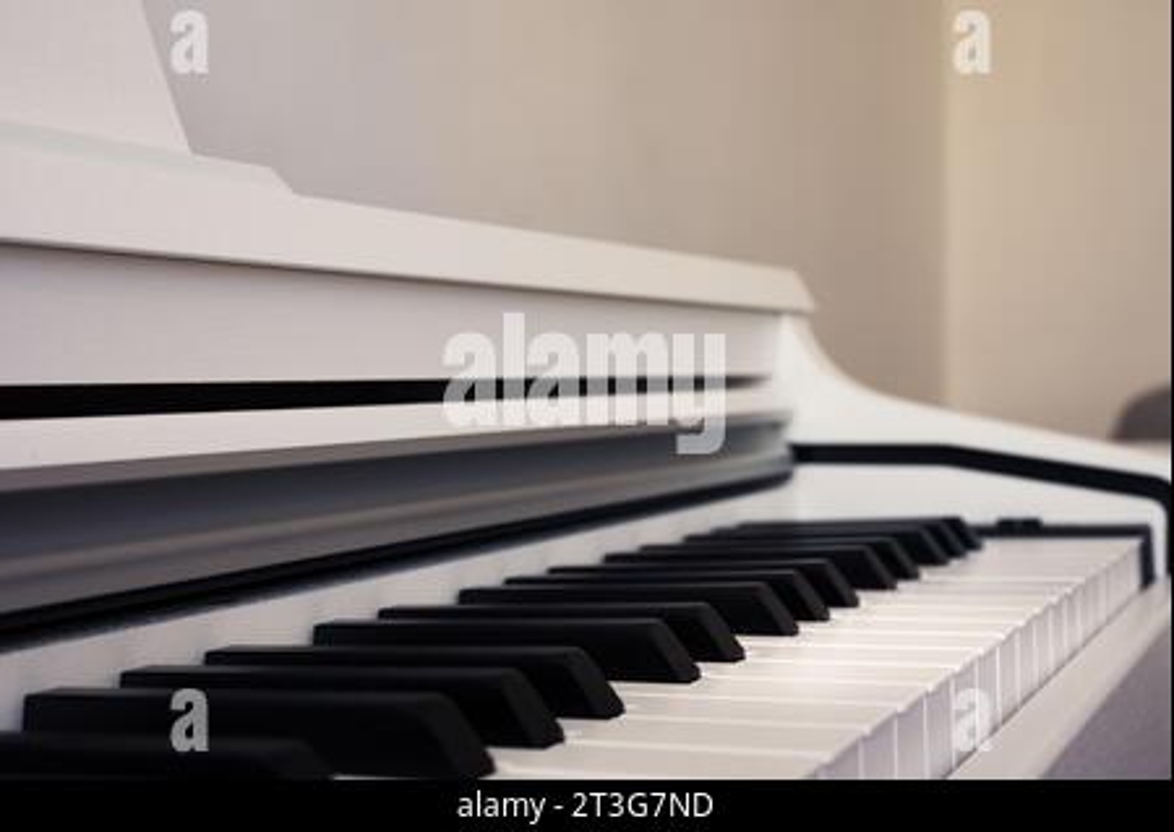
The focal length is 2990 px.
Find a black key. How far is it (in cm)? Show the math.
Location: (290, 715)
Endpoints: (24, 700), (483, 747)
Apparent span = √((483 − 24)² + (747 − 700)²) = 461 px
Physical span ≈ 8.0 cm
Depth = focal length × physical span / apparent span = 2990 × 8.0 / 461 = 51.9 cm
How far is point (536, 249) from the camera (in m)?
0.739
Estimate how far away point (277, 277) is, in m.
0.608
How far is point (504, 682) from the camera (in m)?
0.540
